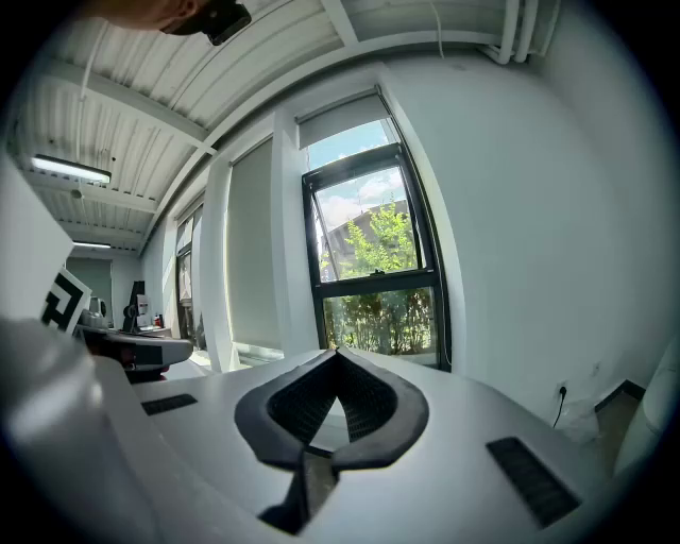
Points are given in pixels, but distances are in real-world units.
<question>Report the point-to-point distance between the spot at (222, 325) and the spot at (305, 189). A rough figure will do. Tell me briefly.</question>
<answer>Just about 132 cm.</answer>
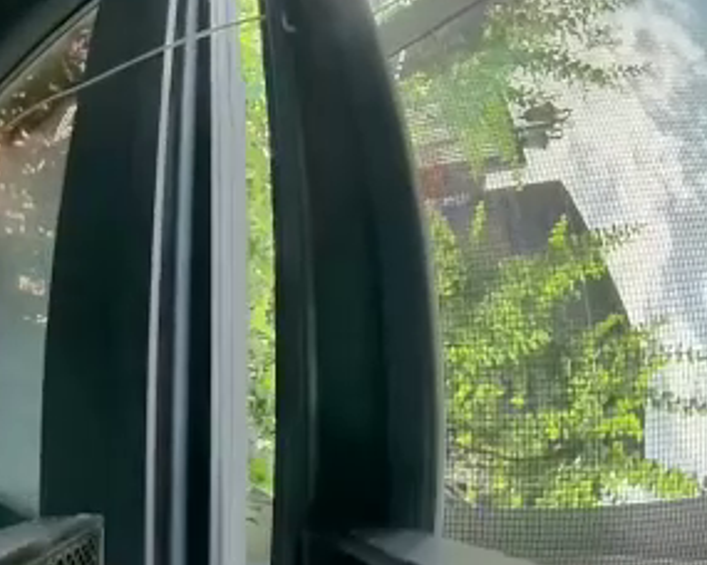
<question>Report the point-to-point distance between the spot at (3, 112) and the spot at (85, 154). A rough figure will do. Tell me briefly.</question>
<answer>Just about 56 cm.</answer>
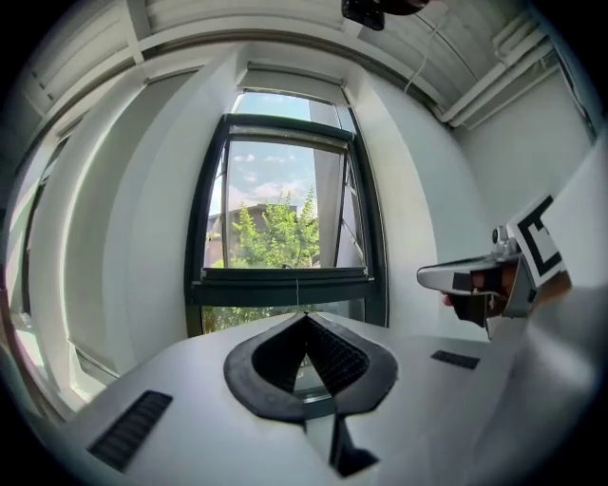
<question>Report the point-to-point distance between the spot at (398, 158) and the spot at (199, 292). A rough figure will do. Tell me briefly.</question>
<answer>Just about 90 cm.</answer>
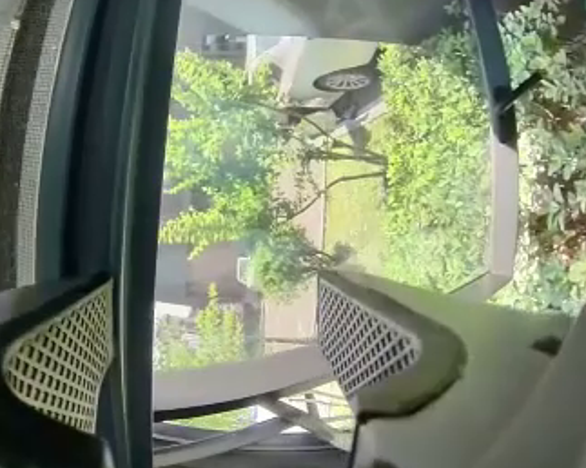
<question>Report the point-to-point distance between the spot at (394, 343) and the spot at (341, 302). A rough figure will do. Tell me briefly.</question>
<answer>Just about 3 cm.</answer>
